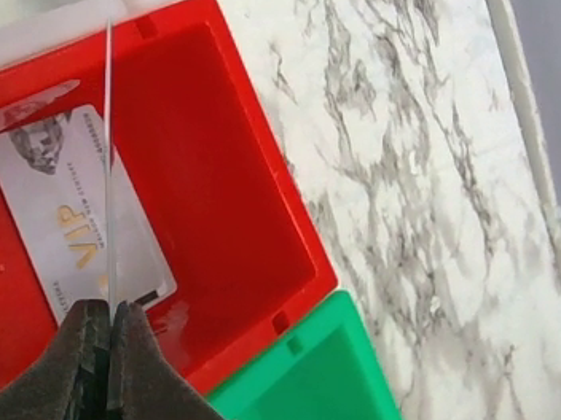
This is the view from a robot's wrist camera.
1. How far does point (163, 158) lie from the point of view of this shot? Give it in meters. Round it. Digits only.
0.28
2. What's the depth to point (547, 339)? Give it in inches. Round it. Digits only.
20
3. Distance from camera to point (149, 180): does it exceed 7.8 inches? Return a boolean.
true
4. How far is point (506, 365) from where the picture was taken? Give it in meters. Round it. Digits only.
0.48
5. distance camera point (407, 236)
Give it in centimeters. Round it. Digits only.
43
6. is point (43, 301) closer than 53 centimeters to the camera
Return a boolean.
true
